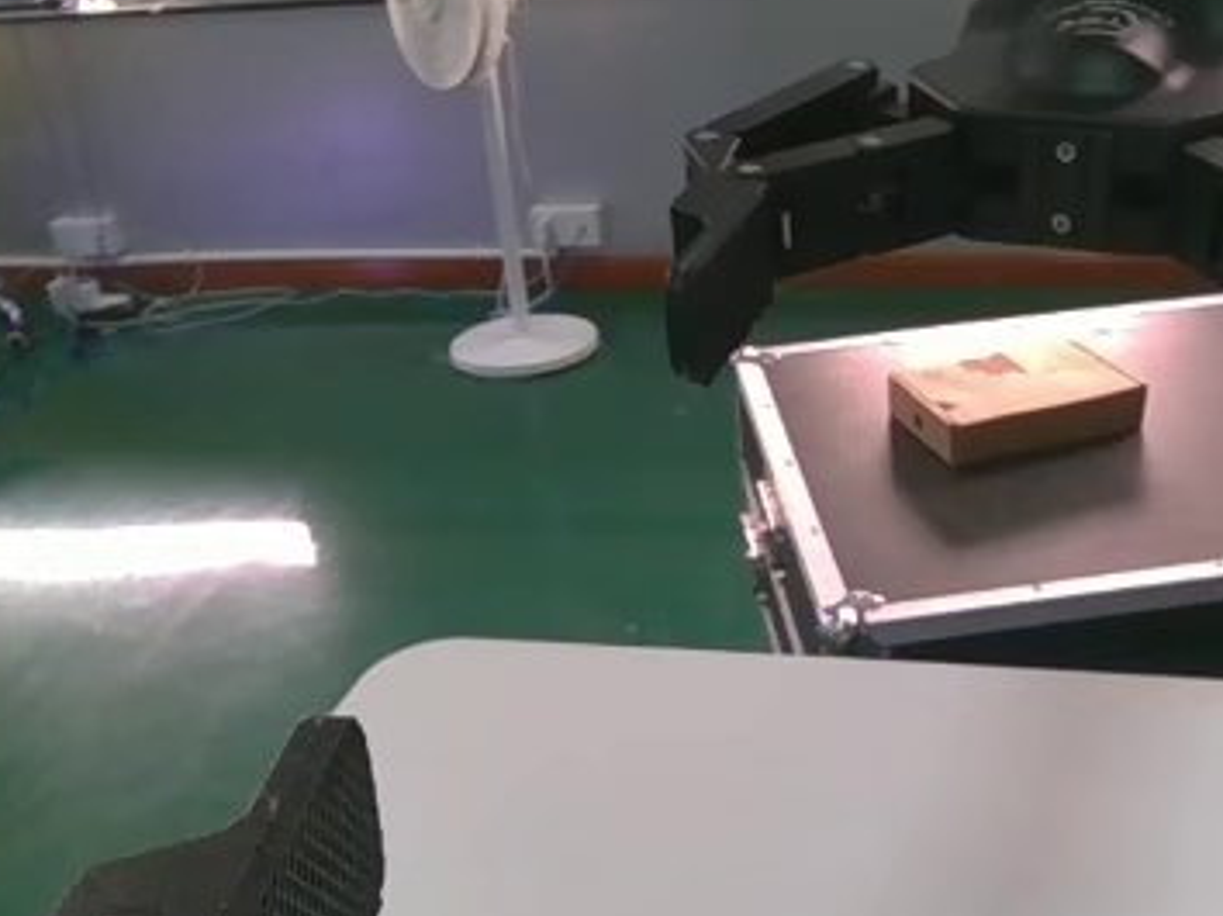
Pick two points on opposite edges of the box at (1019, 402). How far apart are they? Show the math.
Real span: about 27.5 cm
Opposite edges: (897, 422), (1136, 383)
Span in pixels = sqrt((1136 - 897)^2 + (422 - 383)^2) = 242 px
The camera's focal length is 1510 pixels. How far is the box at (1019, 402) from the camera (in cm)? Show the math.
Distance from the camera = focal length * real span / span in pixels = 1510 * 27.5 / 242 = 171.6 cm
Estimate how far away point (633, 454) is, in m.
3.163
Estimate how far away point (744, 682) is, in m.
0.830
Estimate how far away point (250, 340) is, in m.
3.750
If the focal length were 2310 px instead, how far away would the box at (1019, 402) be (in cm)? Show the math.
Distance from the camera = focal length * real span / span in pixels = 2310 * 27.5 / 242 = 262.5 cm
